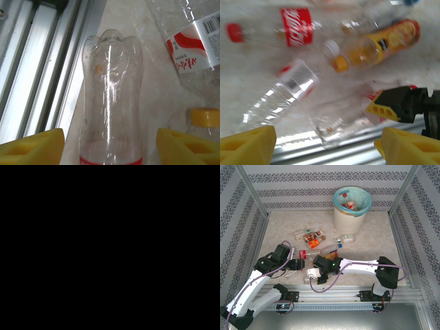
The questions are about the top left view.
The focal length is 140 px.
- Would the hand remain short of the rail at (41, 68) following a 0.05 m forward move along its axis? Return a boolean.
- True
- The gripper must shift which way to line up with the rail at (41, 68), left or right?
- Left!
